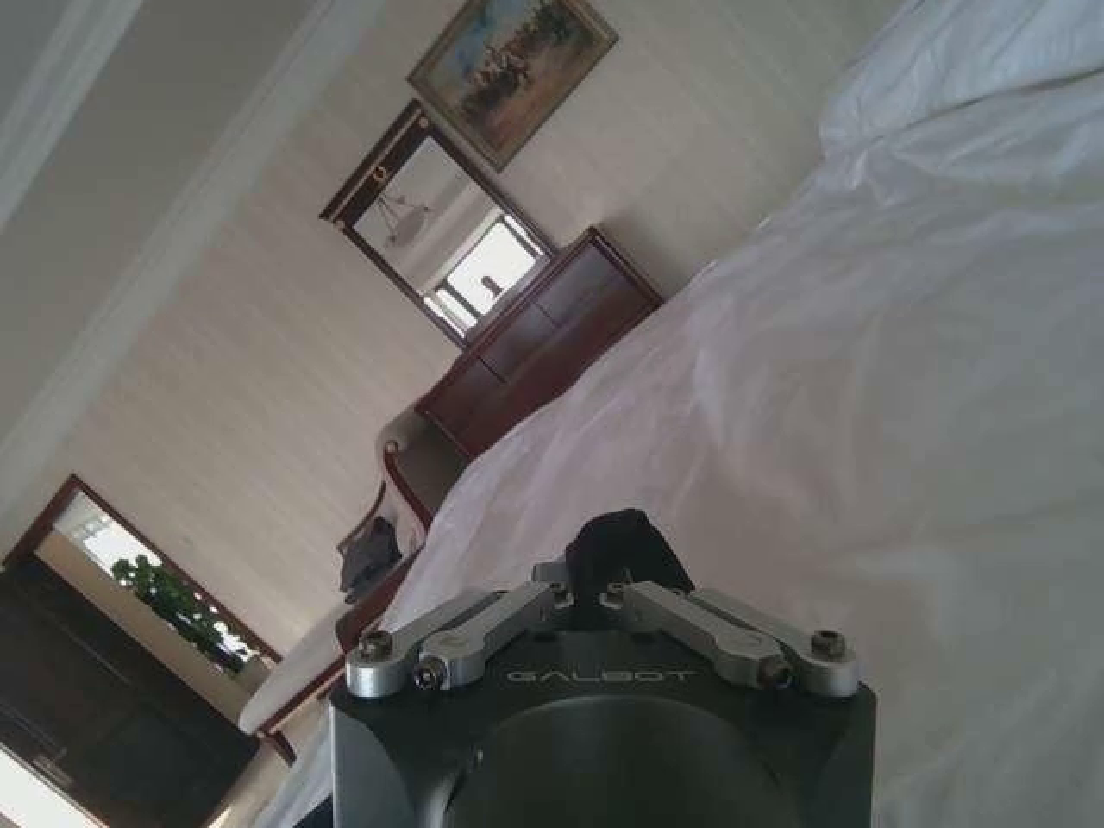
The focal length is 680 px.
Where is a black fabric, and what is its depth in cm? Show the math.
Position in the image: (373, 552)
Opposite edges: (340, 586), (394, 531)
Span in the image = √((394 − 340)² + (586 − 531)²) = 77 px
Physical span ≈ 40.0 cm
Depth = focal length × physical span ÷ span in the image = 680 × 40.0 ÷ 77 = 353.2 cm
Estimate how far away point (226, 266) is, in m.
3.570
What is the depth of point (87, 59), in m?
2.327
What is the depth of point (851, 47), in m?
2.881
